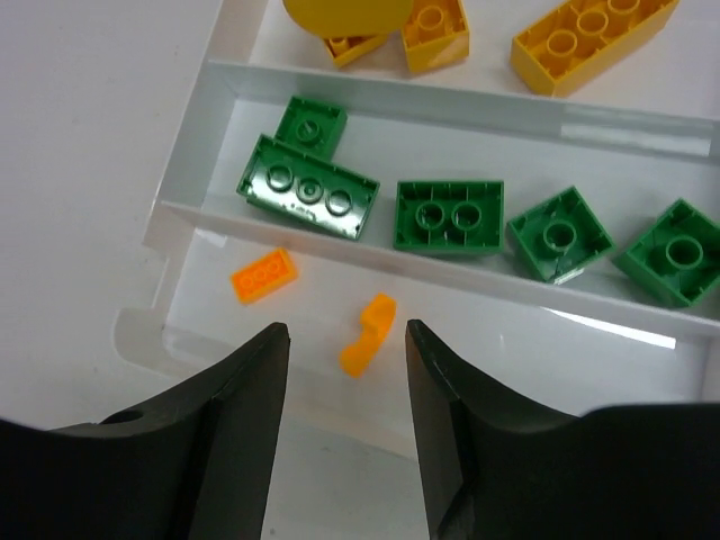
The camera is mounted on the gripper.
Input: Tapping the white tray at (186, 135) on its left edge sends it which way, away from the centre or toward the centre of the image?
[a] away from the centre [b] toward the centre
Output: [b]
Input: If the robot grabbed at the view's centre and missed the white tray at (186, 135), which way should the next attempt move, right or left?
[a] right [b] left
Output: [b]
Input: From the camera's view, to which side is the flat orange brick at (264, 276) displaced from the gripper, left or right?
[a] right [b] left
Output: [b]
